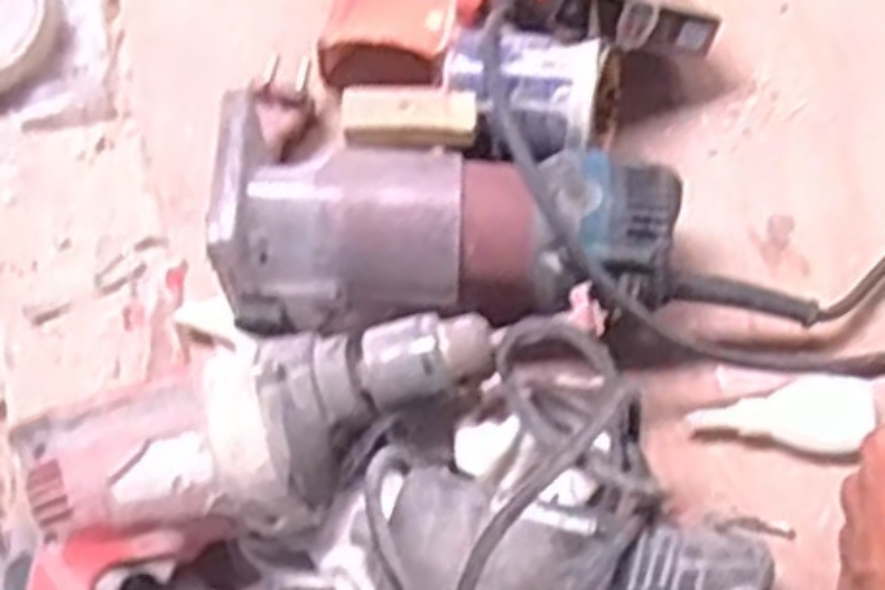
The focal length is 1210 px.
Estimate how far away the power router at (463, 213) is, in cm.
57.5
